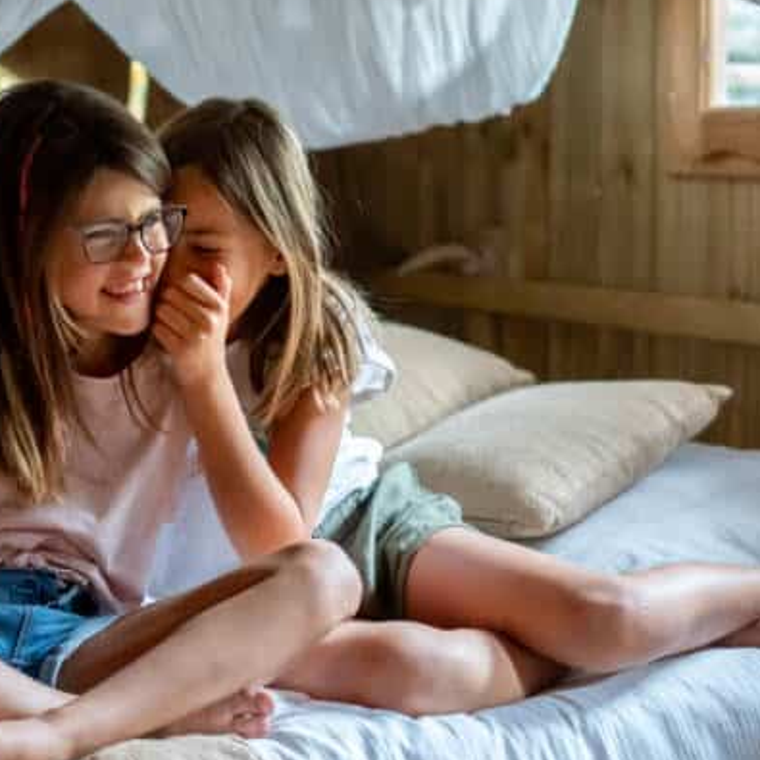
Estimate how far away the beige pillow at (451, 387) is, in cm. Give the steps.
Opposite edges: (377, 334), (533, 380)
Physical size ≈ 29.0 cm
Apparent size = √((533 − 377)² + (380 − 334)²) = 163 px
Focal length ≈ 1600 px
Distance = focal length × physical size ÷ apparent size = 1600 × 29.0 ÷ 163 = 284.7 cm
